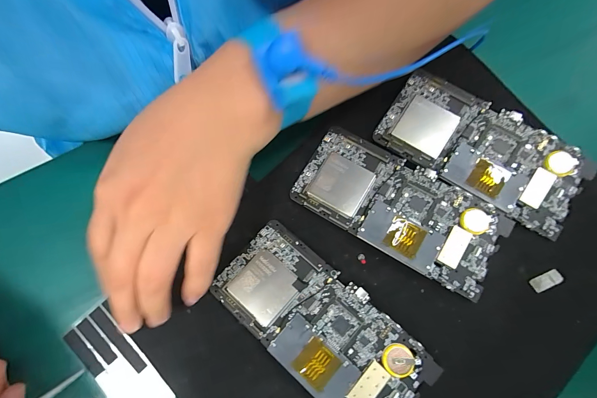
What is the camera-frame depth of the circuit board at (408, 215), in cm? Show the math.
Edges: (312, 156), (488, 259)
True size parallel to the image plane ≈ 15.5 cm
Size in pixels = sqrt((488 - 312)^2 + (259 - 156)^2) = 204 px
Focal length ≈ 280 px
Distance = focal length * true size / size in pixels = 280 * 15.5 / 204 = 21.3 cm
